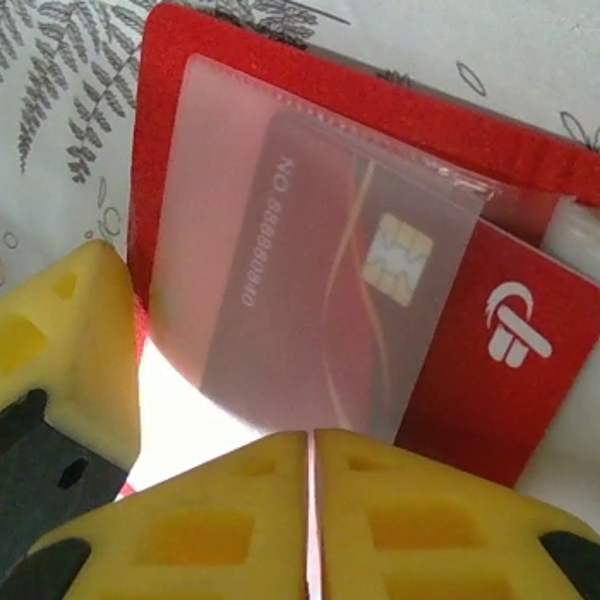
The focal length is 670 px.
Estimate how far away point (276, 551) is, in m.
0.06
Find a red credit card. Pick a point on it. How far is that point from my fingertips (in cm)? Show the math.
Where the fingertips would meet: pixel (311, 462), depth ≈ 9.3 cm
Red credit card: pixel (525, 319), depth ≈ 8.4 cm
Ahead = object depth - fingertip depth = 8.4 - 9.3 = -0.9 cm
Right of the fingertips ≈ 2.7 cm
Down from the fingertips ≈ -2.1 cm
Straight-line distance = sqrt(ahead^2 + right^2 + down^2) = sqrt((-0.9)^2 + 2.7^2 + (-2.1)^2) = 3.5 cm
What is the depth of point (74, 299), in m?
0.12
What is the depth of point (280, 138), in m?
0.10
